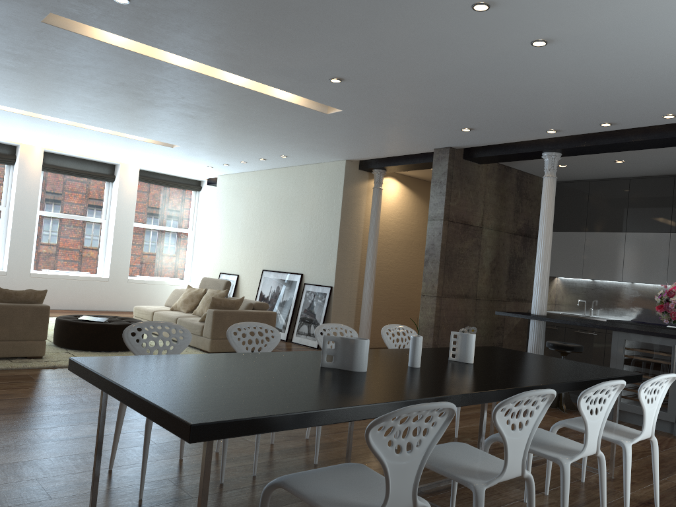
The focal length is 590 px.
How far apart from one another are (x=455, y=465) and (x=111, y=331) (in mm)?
5477

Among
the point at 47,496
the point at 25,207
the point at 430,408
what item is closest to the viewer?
the point at 430,408

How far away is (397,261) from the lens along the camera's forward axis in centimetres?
1009

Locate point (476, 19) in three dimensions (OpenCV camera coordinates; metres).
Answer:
(0.92, -1.56, 3.91)

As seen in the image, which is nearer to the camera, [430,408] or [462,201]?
[430,408]

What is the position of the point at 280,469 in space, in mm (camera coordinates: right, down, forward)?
(-353, 1319, 3583)

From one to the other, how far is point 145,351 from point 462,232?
5.37 meters

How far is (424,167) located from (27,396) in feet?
19.8

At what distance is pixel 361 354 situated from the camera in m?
3.02

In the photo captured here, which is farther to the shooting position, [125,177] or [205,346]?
[125,177]

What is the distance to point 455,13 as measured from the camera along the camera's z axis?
3.85 metres

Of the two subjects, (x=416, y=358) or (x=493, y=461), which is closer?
(x=493, y=461)

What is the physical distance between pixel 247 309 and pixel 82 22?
442 centimetres

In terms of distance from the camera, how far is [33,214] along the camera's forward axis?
10.9 m

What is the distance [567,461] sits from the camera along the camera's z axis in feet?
9.26

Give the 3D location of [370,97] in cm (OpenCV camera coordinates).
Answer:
(33, -156, 585)

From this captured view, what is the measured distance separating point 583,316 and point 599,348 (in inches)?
21.6

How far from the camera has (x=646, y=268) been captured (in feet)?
27.1

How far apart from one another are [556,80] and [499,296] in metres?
4.23

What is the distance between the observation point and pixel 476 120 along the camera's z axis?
633 cm

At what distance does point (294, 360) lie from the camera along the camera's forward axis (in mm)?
3207

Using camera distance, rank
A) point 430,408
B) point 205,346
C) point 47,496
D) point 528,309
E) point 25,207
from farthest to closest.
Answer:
1. point 25,207
2. point 528,309
3. point 205,346
4. point 47,496
5. point 430,408

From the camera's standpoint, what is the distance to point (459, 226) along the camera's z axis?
310 inches
